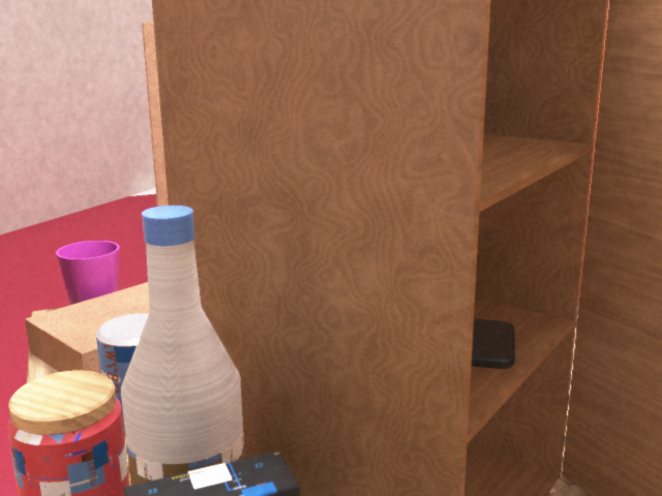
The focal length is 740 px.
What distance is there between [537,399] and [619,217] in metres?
0.192

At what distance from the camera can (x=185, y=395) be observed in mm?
452

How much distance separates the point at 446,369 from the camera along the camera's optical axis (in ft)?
1.496

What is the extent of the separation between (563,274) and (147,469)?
37.2 centimetres

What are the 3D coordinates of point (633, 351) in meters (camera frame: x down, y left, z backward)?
(0.083, -0.242, -0.592)

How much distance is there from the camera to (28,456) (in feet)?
1.831

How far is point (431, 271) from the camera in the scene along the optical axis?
44.3 centimetres

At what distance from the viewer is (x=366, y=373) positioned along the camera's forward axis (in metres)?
0.493

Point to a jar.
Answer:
(68, 436)

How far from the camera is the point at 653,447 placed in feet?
1.940

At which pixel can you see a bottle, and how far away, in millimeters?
(178,366), 453 millimeters

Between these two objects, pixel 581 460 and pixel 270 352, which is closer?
pixel 270 352

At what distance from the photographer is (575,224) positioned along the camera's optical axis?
2.017 ft

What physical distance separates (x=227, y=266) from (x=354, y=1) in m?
0.213

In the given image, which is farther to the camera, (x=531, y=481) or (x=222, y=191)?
(x=531, y=481)

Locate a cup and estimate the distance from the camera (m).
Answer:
(89, 272), 1.005 m

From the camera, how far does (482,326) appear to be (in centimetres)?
60.9

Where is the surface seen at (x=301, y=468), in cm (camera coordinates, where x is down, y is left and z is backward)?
(16.4, 2.2, -55.3)

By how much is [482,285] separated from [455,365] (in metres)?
0.240

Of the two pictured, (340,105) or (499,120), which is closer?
(340,105)
